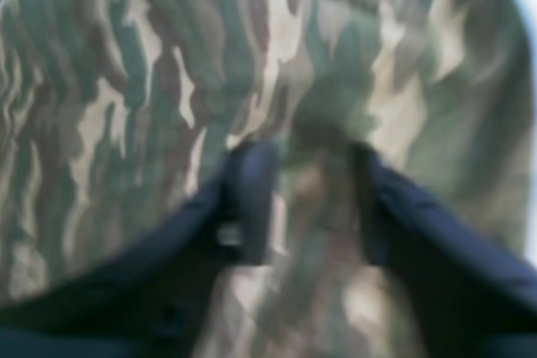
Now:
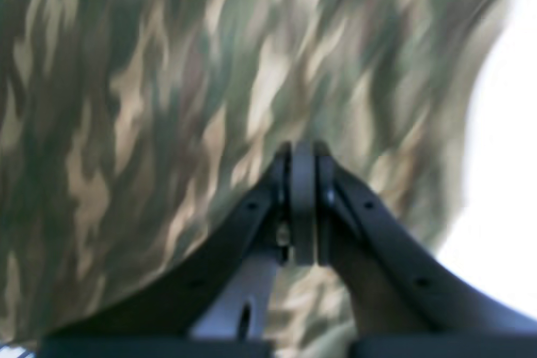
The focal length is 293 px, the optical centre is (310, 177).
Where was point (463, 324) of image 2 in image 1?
on the gripper
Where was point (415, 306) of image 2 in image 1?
on the gripper
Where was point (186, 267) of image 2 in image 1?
on the gripper
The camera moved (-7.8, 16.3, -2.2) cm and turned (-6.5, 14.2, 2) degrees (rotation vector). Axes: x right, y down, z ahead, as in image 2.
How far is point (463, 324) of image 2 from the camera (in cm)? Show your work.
Same point in image 1: it moves with the camera, so can't triangulate
Depth by eye ≈ 4.8 cm
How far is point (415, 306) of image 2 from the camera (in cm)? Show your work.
Same point in image 1: it moves with the camera, so can't triangulate
Depth by eye ≈ 5.2 cm
